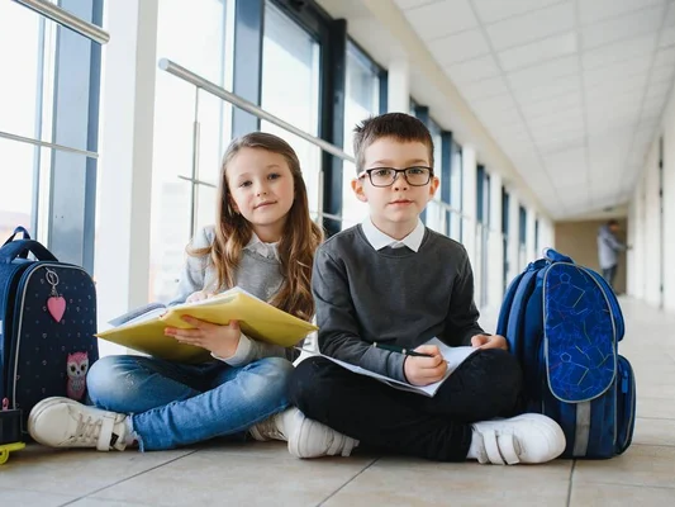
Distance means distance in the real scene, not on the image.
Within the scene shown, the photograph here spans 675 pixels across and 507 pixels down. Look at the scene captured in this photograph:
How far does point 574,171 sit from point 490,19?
19.7 ft

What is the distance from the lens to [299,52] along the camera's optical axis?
3.19m

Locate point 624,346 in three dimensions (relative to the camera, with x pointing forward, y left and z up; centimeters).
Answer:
(321, -126, -41)

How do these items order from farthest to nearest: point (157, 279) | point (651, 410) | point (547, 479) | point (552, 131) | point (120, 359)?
point (552, 131) > point (157, 279) > point (651, 410) > point (120, 359) > point (547, 479)

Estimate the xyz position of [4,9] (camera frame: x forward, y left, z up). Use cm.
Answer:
(159, 74, 54)

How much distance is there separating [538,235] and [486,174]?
6.57 m

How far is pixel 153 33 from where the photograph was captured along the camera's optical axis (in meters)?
1.74

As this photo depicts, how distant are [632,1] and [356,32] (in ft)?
5.33

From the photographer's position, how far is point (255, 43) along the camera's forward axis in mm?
2583

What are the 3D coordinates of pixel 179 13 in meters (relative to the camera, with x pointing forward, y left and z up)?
(2.20, 0.48, 0.73)

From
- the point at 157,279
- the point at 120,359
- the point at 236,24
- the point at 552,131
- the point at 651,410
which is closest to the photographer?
the point at 120,359

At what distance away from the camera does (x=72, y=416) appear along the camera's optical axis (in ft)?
3.92

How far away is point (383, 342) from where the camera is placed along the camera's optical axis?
1.26 meters

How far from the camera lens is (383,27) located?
3511 millimetres

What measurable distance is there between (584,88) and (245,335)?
16.2ft

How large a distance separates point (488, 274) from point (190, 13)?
18.8 ft

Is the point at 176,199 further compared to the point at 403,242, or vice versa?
the point at 176,199

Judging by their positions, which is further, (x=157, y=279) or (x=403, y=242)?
(x=157, y=279)

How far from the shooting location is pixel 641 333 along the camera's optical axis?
3.95m

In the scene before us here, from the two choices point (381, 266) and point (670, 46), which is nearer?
point (381, 266)

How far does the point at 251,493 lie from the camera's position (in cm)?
94

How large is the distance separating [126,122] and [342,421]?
926 mm

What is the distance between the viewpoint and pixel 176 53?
7.10 feet
